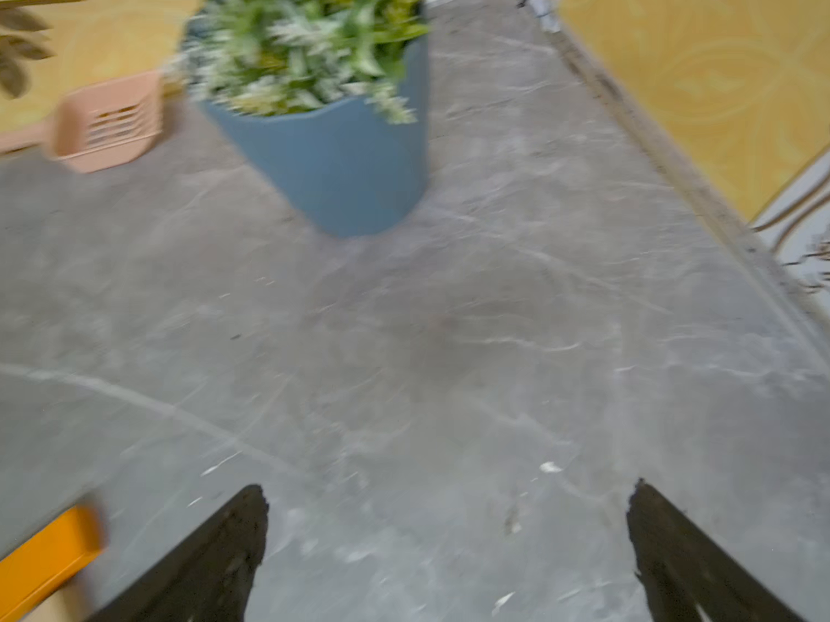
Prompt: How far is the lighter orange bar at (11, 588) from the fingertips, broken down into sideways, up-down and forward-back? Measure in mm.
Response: Left by 237 millimetres, down by 139 millimetres, forward by 51 millimetres.

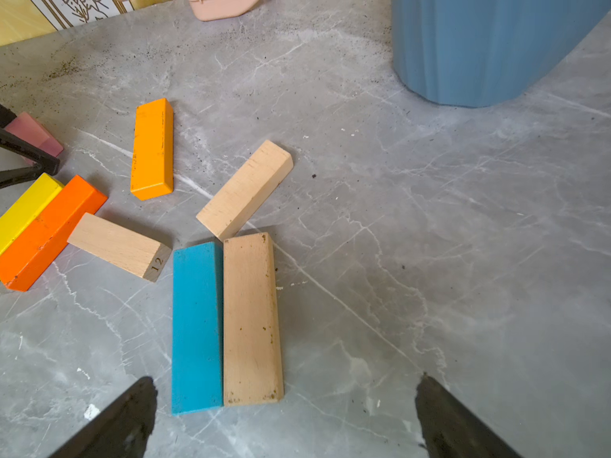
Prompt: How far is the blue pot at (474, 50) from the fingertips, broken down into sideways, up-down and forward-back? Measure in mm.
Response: Right by 108 millimetres, up by 110 millimetres, forward by 118 millimetres.

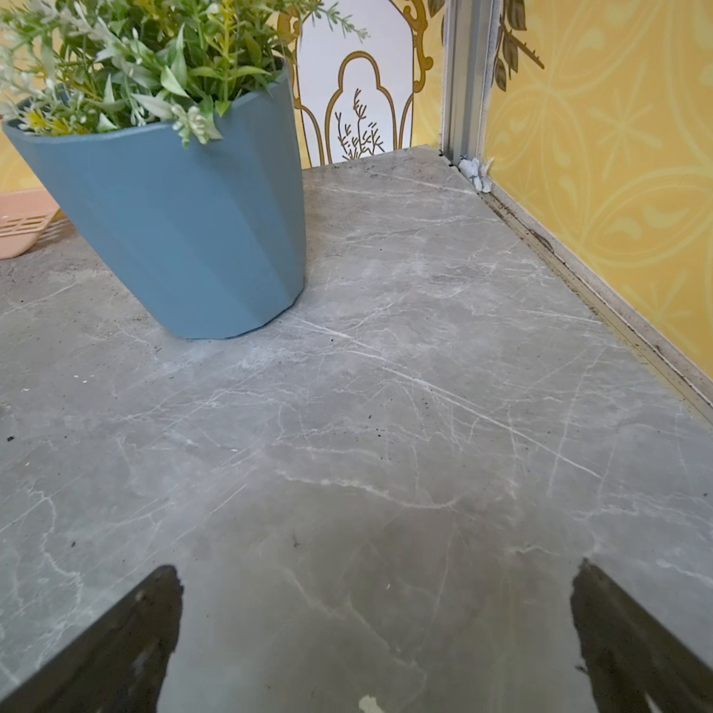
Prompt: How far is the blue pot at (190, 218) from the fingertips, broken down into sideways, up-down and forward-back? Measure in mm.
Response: Left by 86 millimetres, up by 58 millimetres, forward by 136 millimetres.

